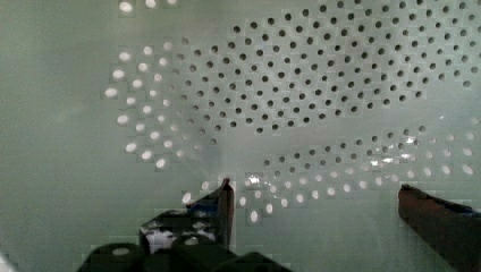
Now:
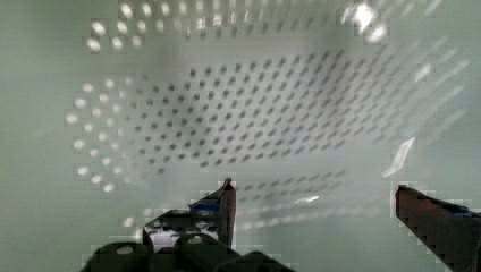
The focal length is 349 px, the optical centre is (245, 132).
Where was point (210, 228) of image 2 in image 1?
on the gripper
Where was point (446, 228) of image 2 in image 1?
on the gripper
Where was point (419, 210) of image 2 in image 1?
on the gripper
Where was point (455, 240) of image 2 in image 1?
on the gripper
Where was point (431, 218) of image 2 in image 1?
on the gripper
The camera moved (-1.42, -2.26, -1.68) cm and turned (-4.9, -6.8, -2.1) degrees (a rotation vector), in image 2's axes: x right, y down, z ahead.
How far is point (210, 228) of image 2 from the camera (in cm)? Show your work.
Same point in image 1: it moves with the camera, so can't triangulate
Estimated depth ~ 11.3 cm
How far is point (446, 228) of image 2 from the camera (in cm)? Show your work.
Same point in image 1: it moves with the camera, so can't triangulate
Estimated depth ~ 13.1 cm
